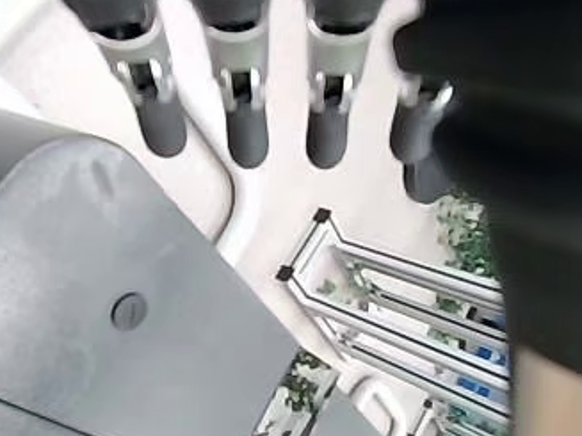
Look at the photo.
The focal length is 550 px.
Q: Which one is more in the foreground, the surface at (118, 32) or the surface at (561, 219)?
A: the surface at (561, 219)
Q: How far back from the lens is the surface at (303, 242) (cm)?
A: 109.7 cm
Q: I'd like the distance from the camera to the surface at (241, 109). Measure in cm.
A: 16.7 cm
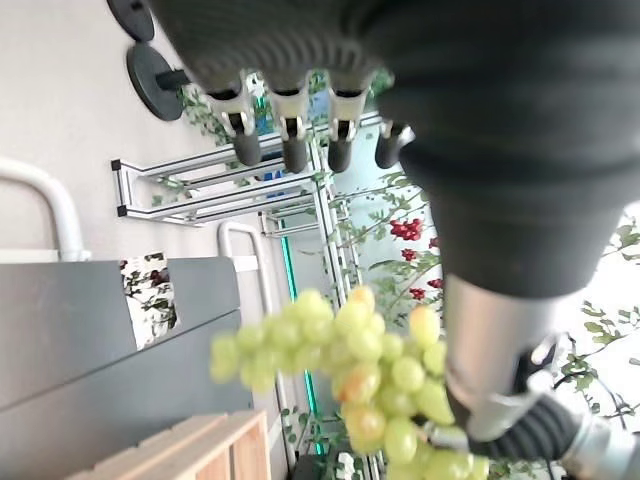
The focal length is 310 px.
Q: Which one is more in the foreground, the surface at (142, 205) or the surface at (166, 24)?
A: the surface at (166, 24)
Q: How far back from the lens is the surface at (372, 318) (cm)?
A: 24.6 cm
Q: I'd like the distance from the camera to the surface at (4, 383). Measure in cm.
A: 28.6 cm
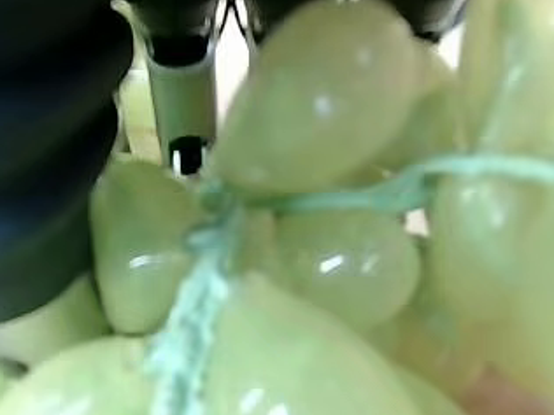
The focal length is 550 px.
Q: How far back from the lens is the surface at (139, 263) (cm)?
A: 7.3 cm
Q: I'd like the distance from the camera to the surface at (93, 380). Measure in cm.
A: 6.7 cm
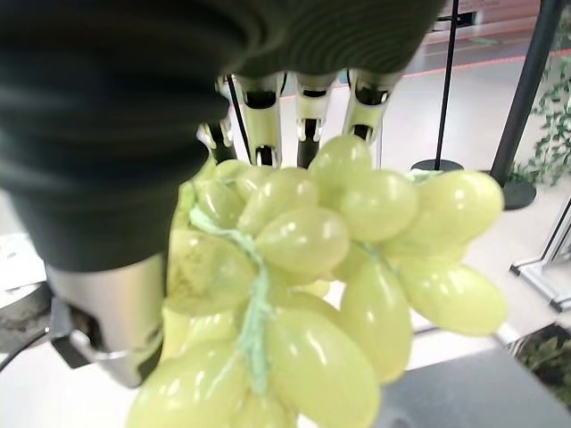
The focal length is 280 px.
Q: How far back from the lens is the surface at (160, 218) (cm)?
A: 7.0 cm
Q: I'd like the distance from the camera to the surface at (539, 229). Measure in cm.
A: 118.9 cm
